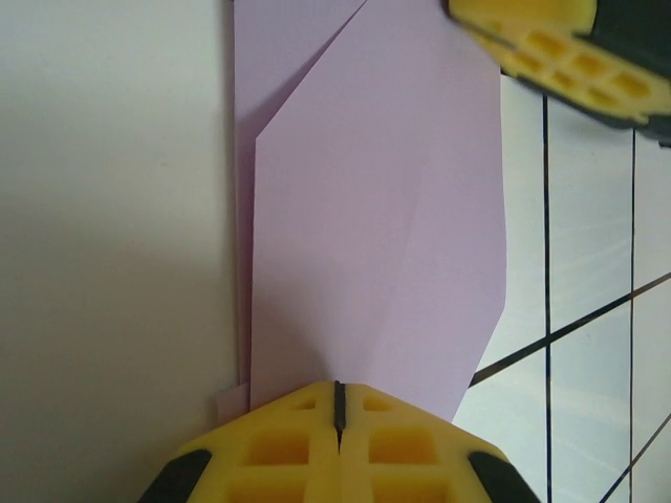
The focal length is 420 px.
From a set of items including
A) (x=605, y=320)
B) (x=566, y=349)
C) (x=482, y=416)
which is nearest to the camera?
(x=482, y=416)

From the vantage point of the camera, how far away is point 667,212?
0.857 feet

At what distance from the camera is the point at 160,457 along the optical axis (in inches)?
2.90

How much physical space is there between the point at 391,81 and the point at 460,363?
3.34 inches

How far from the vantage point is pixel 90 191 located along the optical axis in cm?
6.5

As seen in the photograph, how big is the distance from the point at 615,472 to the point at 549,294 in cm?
13.5

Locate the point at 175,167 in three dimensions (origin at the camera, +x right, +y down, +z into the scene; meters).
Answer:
(-0.028, -0.015, 0.073)

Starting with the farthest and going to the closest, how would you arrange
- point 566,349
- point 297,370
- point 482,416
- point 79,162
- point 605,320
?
point 605,320, point 566,349, point 482,416, point 297,370, point 79,162

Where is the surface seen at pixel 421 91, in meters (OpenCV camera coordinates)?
(0.024, -0.044, 0.112)

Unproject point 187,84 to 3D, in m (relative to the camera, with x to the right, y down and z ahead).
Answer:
(-0.026, -0.030, 0.074)

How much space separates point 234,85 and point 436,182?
0.206 feet

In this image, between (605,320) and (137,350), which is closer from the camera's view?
(137,350)

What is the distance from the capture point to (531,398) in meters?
0.159

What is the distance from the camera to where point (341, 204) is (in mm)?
97

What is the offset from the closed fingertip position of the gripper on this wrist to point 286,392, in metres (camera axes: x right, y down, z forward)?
(-0.011, -0.004, -0.004)

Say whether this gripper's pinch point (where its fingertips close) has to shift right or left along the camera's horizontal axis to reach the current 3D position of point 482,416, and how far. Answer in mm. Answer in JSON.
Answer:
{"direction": "right", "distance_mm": 49}

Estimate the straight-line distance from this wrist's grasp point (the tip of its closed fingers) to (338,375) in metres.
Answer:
0.007

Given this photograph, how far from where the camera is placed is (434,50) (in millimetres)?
114

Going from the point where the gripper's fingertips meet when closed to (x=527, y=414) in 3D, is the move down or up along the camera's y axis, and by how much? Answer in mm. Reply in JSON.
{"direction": "down", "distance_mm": 27}

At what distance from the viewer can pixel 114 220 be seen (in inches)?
2.66

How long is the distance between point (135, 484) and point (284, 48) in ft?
0.286

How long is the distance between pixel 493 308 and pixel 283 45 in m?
0.103

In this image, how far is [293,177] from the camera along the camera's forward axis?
0.088 metres

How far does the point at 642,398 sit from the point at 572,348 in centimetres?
11.2

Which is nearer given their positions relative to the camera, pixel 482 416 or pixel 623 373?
pixel 482 416

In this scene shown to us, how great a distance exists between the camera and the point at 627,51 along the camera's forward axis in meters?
0.090

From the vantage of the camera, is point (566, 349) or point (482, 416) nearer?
point (482, 416)
